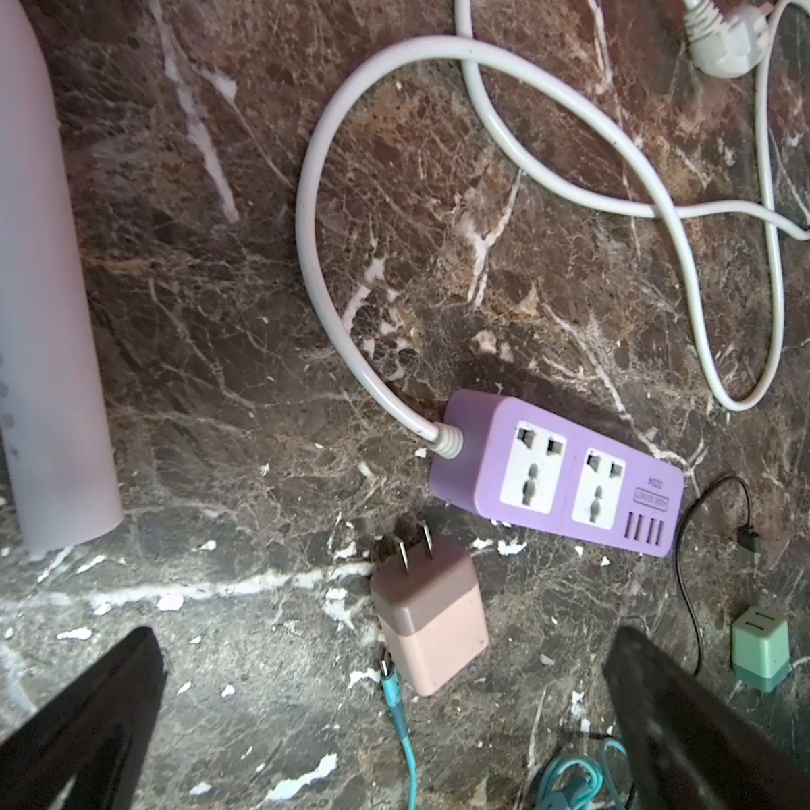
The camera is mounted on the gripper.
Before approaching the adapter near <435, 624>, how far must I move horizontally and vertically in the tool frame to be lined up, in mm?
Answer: Right 22 millimetres; down 72 millimetres.
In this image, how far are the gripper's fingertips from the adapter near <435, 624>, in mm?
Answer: 97 millimetres.
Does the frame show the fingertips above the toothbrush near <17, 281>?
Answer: No.
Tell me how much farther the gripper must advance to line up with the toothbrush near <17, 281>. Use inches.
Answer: 2.0 inches.
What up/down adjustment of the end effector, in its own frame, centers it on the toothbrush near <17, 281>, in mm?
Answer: Up 60 millimetres.
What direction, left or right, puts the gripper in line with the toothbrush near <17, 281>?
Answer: Left.
